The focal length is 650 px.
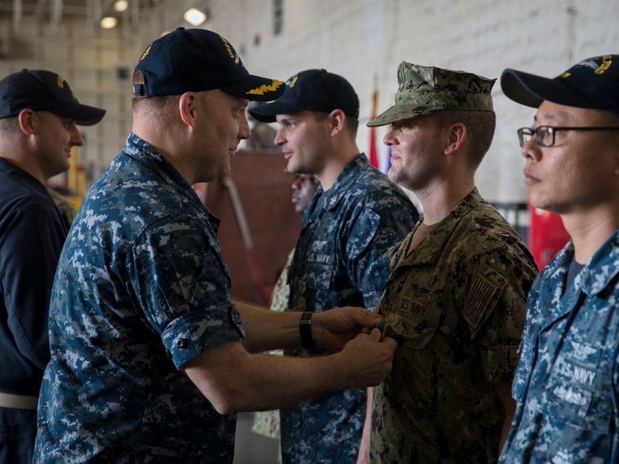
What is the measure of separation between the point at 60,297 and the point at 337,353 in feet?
2.34

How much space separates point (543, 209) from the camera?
1296 mm

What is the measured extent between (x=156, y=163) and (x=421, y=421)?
974 millimetres

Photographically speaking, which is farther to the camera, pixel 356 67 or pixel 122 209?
pixel 356 67

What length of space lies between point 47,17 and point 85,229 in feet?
59.0

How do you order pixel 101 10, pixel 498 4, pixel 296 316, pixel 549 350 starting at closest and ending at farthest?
pixel 549 350 < pixel 296 316 < pixel 498 4 < pixel 101 10

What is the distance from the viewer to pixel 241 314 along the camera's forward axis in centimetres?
216

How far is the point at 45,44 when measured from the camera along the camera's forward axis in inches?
674

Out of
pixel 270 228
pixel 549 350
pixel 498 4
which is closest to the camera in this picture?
pixel 549 350

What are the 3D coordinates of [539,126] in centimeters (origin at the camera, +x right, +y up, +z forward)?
(47, 21, 131)

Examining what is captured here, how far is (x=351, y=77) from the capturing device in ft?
25.7

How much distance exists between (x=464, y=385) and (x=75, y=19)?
59.2 feet

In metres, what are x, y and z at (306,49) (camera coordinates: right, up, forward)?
(-0.05, 2.57, 9.09)

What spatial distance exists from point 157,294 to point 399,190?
49.4 inches

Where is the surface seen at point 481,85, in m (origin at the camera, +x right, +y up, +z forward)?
(0.53, 0.45, 1.99)

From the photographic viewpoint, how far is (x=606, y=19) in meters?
4.12

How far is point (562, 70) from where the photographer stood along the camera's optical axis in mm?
4551

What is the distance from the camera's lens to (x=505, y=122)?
5.25 metres

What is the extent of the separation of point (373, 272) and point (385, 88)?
518 cm

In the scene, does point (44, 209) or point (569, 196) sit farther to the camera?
point (44, 209)

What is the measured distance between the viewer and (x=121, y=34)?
17645mm

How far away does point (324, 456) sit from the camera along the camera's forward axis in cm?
238

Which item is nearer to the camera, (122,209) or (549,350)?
(549,350)
